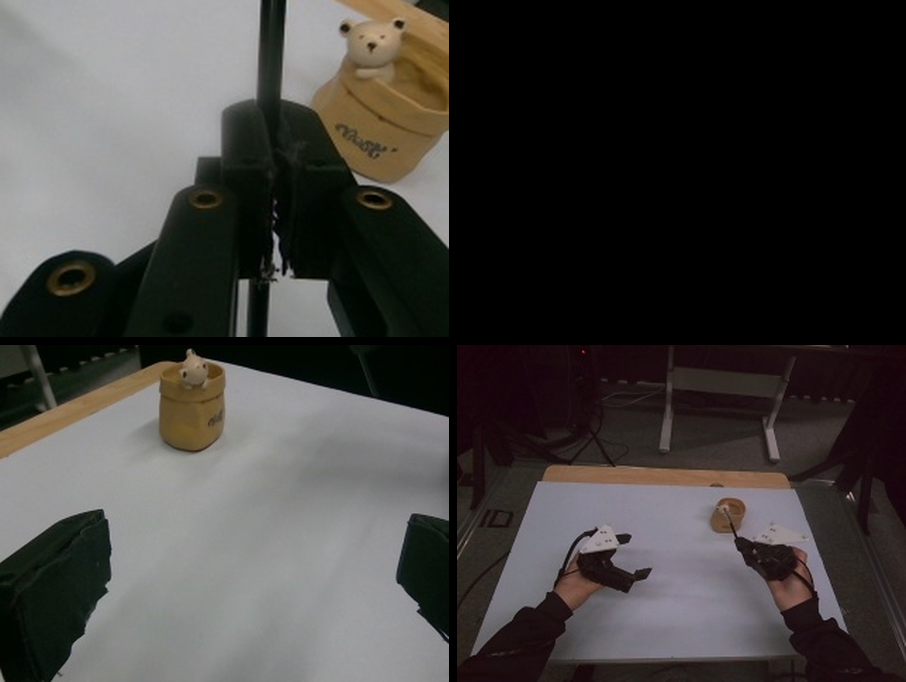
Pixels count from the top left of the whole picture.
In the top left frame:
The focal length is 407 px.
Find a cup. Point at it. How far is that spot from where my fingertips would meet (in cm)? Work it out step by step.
Where the fingertips would meet: pixel (257, 149), depth ~ 11.2 cm
Cup: pixel (401, 122), depth ~ 22.9 cm
Ahead = object depth - fingertip depth = 22.9 - 11.2 = 11.7 cm
Right of the fingertips ~ 9.1 cm
Down from the fingertips ~ -0.6 cm
Total distance = sqrt(ahead**2 + right**2 + down**2) = sqrt(11.7**2 + 9.1**2 + (-0.6)**2) = 14.8 cm
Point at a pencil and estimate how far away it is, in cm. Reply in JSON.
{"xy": [273, 6], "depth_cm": 9.7}
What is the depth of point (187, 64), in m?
0.324
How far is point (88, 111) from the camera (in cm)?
28.1
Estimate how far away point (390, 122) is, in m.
0.233
